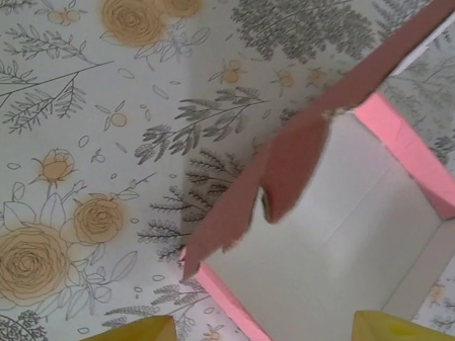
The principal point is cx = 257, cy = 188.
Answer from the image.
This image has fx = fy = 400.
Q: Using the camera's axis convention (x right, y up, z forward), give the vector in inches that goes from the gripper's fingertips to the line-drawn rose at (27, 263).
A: [-4.9, -0.2, 4.5]
